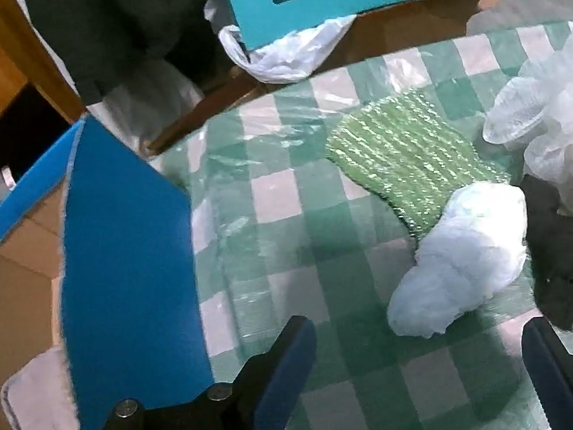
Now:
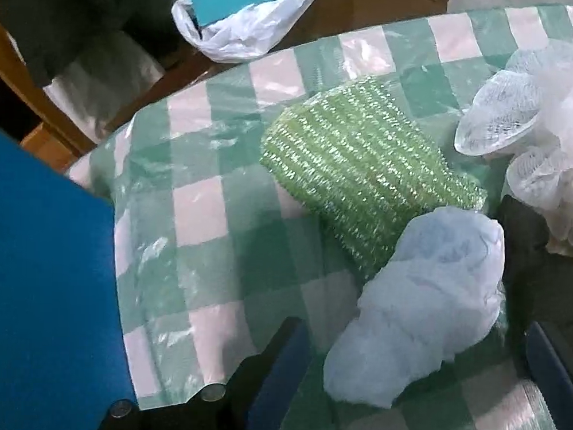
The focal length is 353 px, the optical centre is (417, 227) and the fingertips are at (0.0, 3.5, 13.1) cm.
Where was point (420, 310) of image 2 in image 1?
[464, 257]
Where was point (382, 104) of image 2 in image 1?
[423, 110]
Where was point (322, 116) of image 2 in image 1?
[377, 119]
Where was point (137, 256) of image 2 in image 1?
[220, 232]
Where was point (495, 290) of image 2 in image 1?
[521, 240]
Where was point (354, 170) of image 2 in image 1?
[405, 159]
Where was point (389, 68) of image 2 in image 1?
[426, 81]
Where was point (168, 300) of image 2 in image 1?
[250, 266]
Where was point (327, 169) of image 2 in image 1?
[384, 159]
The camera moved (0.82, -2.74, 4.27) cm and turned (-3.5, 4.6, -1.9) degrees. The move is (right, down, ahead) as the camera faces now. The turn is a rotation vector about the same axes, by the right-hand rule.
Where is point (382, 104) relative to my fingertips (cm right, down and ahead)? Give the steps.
In image 1: (423, 110)
Lens distortion: small
Without the rotation = (423, 110) rotated by (3.5, -4.6, 1.9) degrees = (399, 85)
Shift in y = 85 − 104 = -19 px
Pixels from centre = 85 − 227 = -142 px
Depth = (focal length × move down − pixels from centre × move ahead) / shift = (353 × (-2.74) − (-142) × 4.27) / (-19) = (-967.22 − (-606.34)) / (-19) = -360.88 / (-19) = 19.0 cm
Right of the camera ≈ -1.9 cm
Down from the camera ≈ -7.0 cm
Offset = (right, down, depth) − fingertips = (-1.9, -7.0, 19.0) − (0.0, 3.5, 13.1) = (-1.9, -10.5, 5.9) cm
If I closed now, would that point be between the fingertips? no
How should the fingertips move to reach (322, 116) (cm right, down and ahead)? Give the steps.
In image 1: (377, 119)
Lens distortion: too large to triangulate
Estimated depth ≈ 17.1 cm
Right of the camera ≈ -4.9 cm
Down from the camera ≈ -5.7 cm
Offset = (right, down, depth) − fingertips = (-4.9, -5.7, 17.1) − (0.0, 3.5, 13.1) = (-4.9, -9.2, 4.0) cm
If I closed now, would that point be between the fingertips? no
